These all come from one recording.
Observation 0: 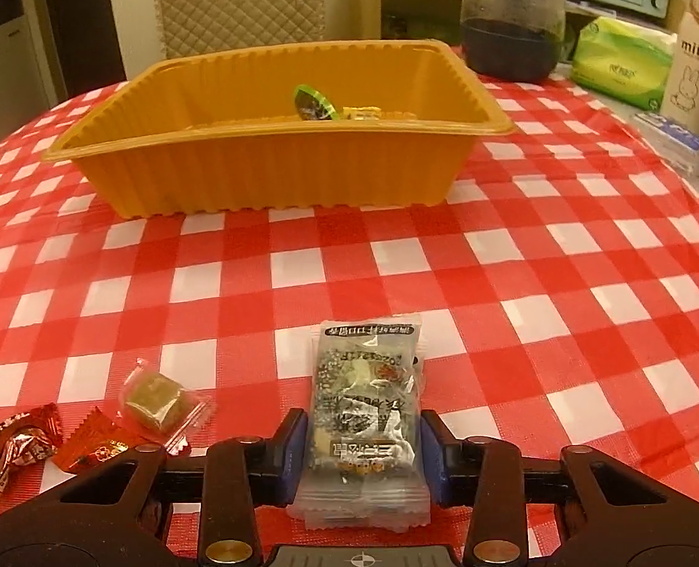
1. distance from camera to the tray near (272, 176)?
25.2 cm
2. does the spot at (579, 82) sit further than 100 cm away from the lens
No
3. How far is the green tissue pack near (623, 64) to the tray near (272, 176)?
48.4 cm
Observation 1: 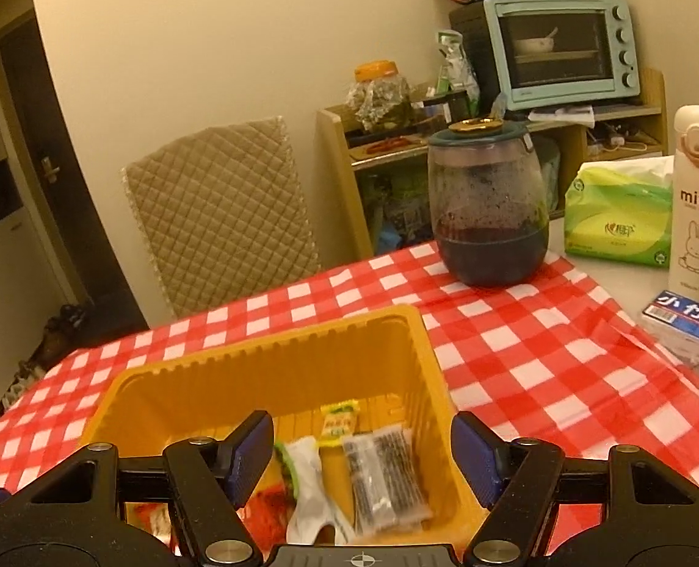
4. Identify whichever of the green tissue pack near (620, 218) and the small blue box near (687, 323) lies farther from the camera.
The green tissue pack
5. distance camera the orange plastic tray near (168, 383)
36.6 cm
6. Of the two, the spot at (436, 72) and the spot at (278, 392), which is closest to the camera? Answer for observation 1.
The spot at (278, 392)
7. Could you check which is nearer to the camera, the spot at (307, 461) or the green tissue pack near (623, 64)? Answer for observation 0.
The spot at (307, 461)
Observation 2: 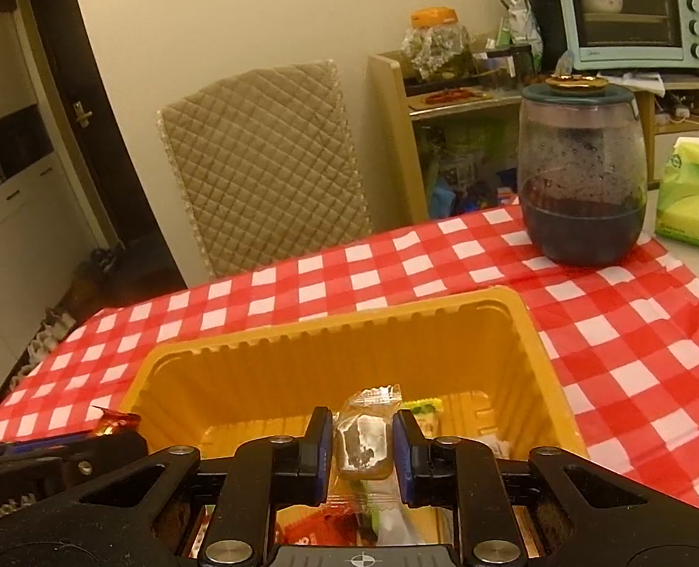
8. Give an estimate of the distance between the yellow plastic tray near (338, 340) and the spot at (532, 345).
12.5 cm
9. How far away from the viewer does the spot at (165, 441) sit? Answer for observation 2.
29.0 cm
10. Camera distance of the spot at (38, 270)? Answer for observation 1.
251.5 cm
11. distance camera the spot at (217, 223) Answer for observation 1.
109.7 cm
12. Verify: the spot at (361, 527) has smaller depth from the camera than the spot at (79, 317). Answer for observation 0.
Yes
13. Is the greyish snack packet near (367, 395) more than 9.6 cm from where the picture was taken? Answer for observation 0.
Yes
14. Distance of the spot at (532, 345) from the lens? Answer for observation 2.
23.7 cm
